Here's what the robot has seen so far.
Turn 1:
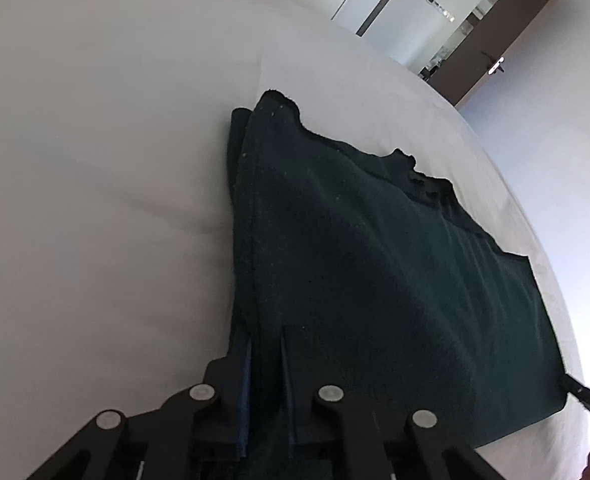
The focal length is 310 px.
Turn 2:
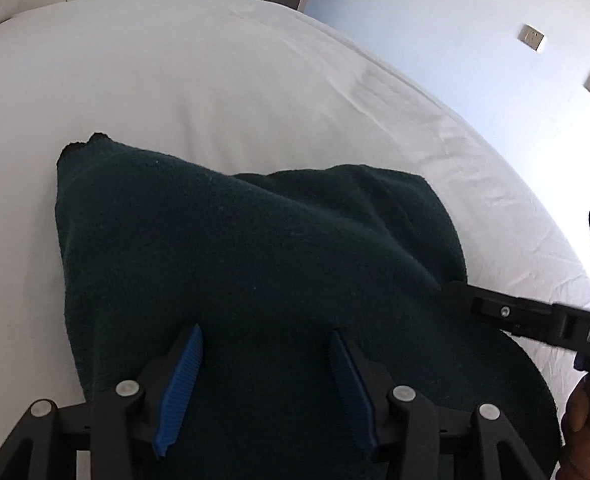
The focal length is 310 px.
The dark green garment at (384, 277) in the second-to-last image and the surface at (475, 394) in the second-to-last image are 11.3 centimeters apart.
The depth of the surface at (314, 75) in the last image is 37.1 centimeters.
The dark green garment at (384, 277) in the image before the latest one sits 16.8 centimeters from the camera.
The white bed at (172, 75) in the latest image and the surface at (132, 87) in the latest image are 5.2 centimeters apart.
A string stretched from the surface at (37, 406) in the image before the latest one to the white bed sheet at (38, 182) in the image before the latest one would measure 10.7 centimeters.
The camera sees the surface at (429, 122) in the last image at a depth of 37.9 centimeters.
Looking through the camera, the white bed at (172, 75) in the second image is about 27.6 centimeters away.
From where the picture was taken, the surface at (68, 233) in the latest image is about 12.4 centimeters away.
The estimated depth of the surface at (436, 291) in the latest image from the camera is 15.5 centimeters.
